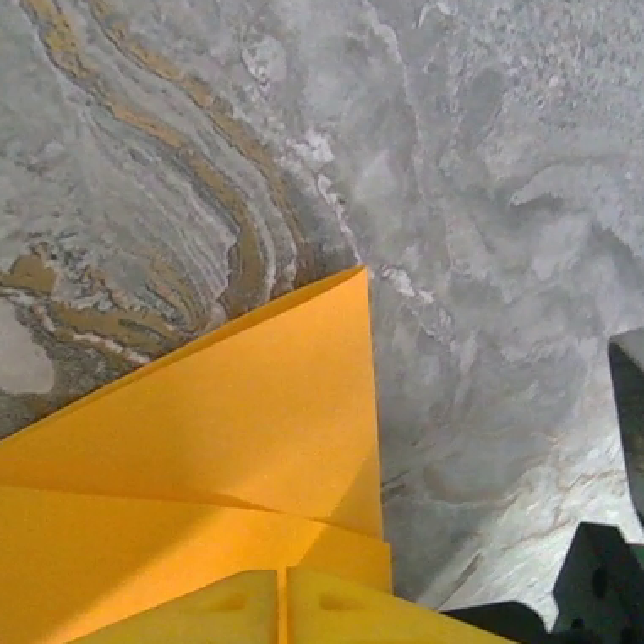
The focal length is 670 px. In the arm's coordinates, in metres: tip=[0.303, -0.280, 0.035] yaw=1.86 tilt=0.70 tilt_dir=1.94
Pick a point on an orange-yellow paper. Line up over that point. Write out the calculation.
Orange-yellow paper: pixel (14, 572)
Where the gripper would land: (212, 547)
Error right in the picture ~ -0.029 m
Error up in the picture ~ 0.012 m (measured in the arm's xy plane; from this camera angle, the point appears below the landing spot)
Picture right, in the arm's axes = (cos(yaw), sin(yaw)) = (cos(1.86), sin(1.86)) = (-0.285, 0.958)
Picture up, in the arm's axes = (-sin(yaw), cos(yaw)) = (-0.958, -0.285)
Move = error right * picture right + error up * picture up = -0.029 * (-0.285, 0.958) + 0.012 * (-0.958, -0.285) = (-0.003, -0.031) m
Target = tip + move = (0.303, -0.280) + (-0.003, -0.031) = (0.300, -0.311) m
Length of the move = sqrt((-0.003)**2 + (-0.031)**2) = 0.031 m
Lined up before moving (within 0.02 m)? 0.031 >= 0.02, so no
